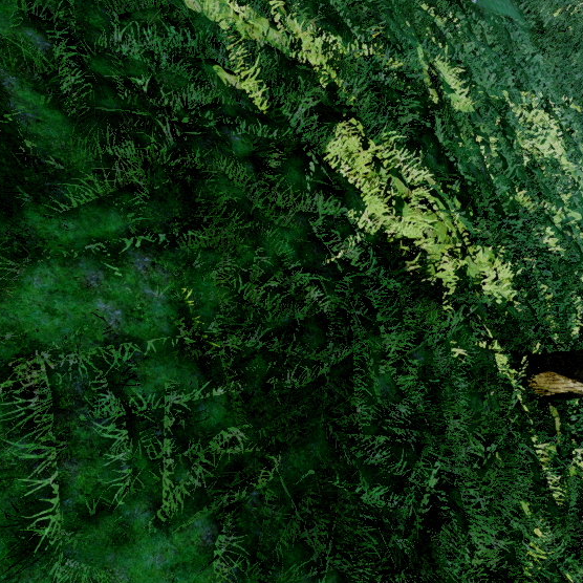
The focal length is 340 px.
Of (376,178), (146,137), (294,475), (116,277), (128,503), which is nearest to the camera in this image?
(128,503)

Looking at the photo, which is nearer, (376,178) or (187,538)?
(187,538)

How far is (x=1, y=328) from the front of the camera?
9.08ft

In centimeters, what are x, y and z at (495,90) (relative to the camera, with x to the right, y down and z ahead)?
(583, -573, 940)

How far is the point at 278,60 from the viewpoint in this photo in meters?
5.19

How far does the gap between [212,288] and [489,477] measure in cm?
471

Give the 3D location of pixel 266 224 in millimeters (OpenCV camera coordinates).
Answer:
(-297, -813, 4126)

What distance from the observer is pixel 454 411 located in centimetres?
476

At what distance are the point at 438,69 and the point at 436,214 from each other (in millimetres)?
4450

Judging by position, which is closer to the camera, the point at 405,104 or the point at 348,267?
the point at 348,267

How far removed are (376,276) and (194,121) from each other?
10.4ft

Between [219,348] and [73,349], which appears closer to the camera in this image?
[73,349]

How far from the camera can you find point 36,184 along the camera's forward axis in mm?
3162

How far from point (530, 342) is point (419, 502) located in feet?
13.6

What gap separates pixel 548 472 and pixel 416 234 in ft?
14.8

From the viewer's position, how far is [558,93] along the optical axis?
12.4 metres

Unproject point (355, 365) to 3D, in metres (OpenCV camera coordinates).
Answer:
(0.83, 0.94, 4.24)

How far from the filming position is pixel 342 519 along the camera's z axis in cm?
353

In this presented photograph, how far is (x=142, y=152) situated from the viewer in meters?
3.78

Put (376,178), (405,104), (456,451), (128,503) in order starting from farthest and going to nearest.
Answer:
1. (405,104)
2. (376,178)
3. (456,451)
4. (128,503)

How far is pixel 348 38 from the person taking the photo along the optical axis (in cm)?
651

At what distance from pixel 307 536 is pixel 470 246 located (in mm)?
5454

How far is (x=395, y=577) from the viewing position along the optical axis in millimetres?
3670
